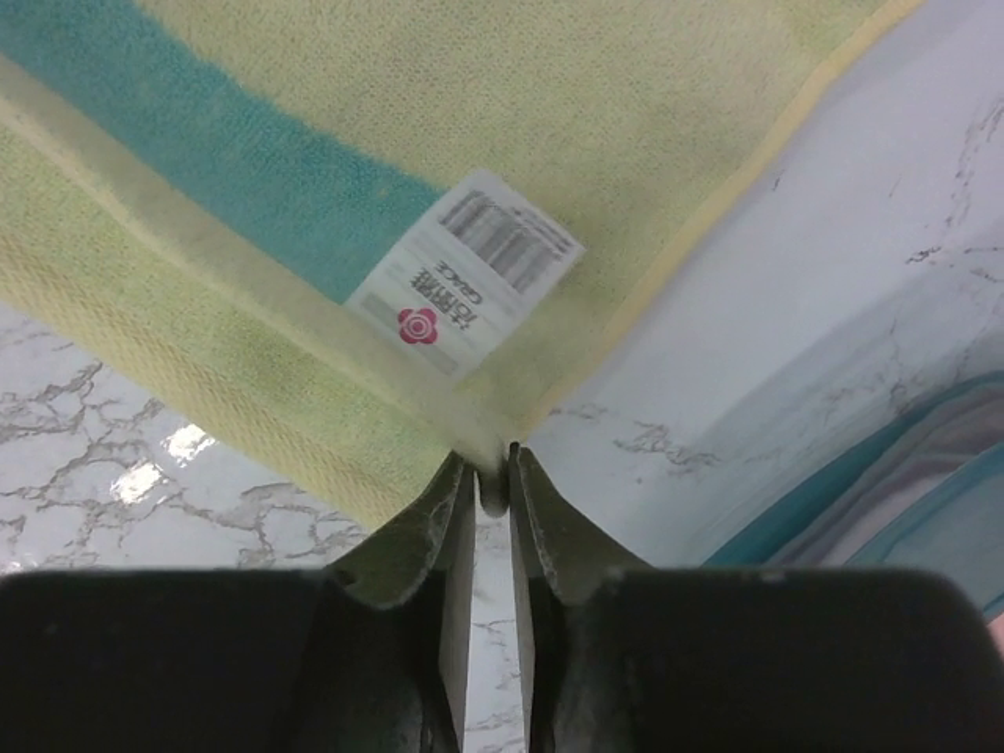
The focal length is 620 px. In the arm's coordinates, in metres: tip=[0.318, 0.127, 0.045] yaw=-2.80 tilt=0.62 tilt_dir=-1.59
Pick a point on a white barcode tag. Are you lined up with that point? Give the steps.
White barcode tag: at (472, 267)
Where the gripper would land if lowered straight down: (473, 433)
Gap right in the image ≈ 0.002 m
Gap up in the image ≈ 0.044 m
Image right, in the arm's axes = (cos(yaw), sin(yaw)) = (cos(-2.80), sin(-2.80)) = (-0.942, -0.335)
Image up, in the arm's axes = (-sin(yaw), cos(yaw)) = (0.335, -0.942)
Move = gap right × image right + gap up × image up = 0.002 × (-0.942, -0.335) + 0.044 × (0.335, -0.942) = (0.013, -0.042) m
Target = tip + move = (0.318, 0.127) + (0.013, -0.042) = (0.331, 0.085) m
Length of the move = √(0.013² + (-0.042)²) = 0.044 m
Lined up (within 0.02 m)? 0.044 ≥ 0.02, so no
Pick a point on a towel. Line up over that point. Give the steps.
Towel: at (217, 160)
Where the gripper would land if lowered straight down: (473, 433)
Gap right in the image ≈ -0.059 m
Gap up in the image ≈ 0.071 m
Image right, in the arm's axes = (cos(yaw), sin(yaw)) = (cos(-2.80), sin(-2.80)) = (-0.942, -0.335)
Image up, in the arm's axes = (-sin(yaw), cos(yaw)) = (0.335, -0.942)
Move = gap right × image right + gap up × image up = -0.059 × (-0.942, -0.335) + 0.071 × (0.335, -0.942) = (0.079, -0.047) m
Target = tip + move = (0.318, 0.127) + (0.079, -0.047) = (0.397, 0.080) m
Length of the move = √(0.079² + (-0.047)²) = 0.092 m
Already lined up (within 0.02 m)? 0.092 ≥ 0.02, so no
